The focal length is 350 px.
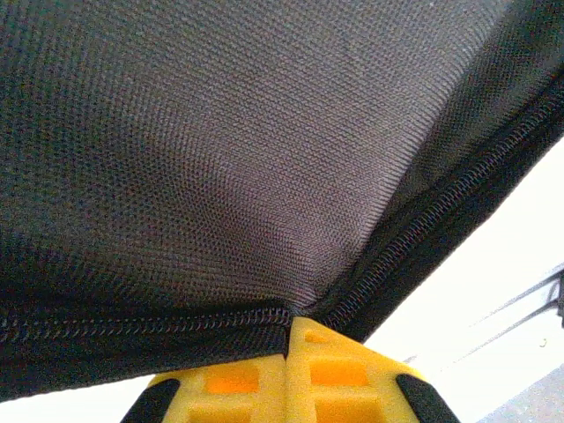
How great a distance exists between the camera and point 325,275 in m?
0.108

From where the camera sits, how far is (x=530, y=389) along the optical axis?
1.177 feet

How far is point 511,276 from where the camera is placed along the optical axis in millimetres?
294

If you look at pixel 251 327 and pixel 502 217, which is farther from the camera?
pixel 502 217

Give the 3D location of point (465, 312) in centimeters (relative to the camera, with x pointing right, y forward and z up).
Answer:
(15.0, 28.3, -8.5)

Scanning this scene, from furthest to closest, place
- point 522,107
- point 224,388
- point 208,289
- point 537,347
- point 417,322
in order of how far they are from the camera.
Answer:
point 537,347, point 417,322, point 522,107, point 208,289, point 224,388

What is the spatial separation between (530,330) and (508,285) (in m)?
0.070

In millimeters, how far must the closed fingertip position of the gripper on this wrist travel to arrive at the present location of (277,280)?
16

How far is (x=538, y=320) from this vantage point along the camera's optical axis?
1.067ft

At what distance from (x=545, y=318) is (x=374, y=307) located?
327 millimetres

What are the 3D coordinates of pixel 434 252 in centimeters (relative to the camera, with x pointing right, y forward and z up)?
(4.8, 10.9, -1.4)

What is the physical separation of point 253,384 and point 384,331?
21.0cm

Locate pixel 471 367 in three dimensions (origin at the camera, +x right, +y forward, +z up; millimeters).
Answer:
(167, 305, -140)

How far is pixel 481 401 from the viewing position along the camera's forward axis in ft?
1.082

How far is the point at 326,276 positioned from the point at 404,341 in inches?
7.60

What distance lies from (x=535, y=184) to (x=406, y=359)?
172mm

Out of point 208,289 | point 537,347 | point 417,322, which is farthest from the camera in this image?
point 537,347

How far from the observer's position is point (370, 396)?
0.194ft

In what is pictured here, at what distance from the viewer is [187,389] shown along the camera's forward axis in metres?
0.061

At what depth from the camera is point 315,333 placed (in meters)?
0.082

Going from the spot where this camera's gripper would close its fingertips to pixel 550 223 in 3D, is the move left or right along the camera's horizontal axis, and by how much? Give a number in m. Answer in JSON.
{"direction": "right", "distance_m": 0.228}

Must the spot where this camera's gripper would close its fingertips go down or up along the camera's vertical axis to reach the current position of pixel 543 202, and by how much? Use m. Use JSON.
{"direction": "up", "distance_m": 0.041}

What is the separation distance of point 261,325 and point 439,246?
0.202 ft

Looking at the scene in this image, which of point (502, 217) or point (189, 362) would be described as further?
point (502, 217)

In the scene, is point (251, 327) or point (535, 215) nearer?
point (251, 327)

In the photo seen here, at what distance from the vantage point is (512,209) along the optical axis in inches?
10.62

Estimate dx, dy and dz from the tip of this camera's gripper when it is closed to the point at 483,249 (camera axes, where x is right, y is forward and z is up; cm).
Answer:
(15.6, 17.7, 0.3)
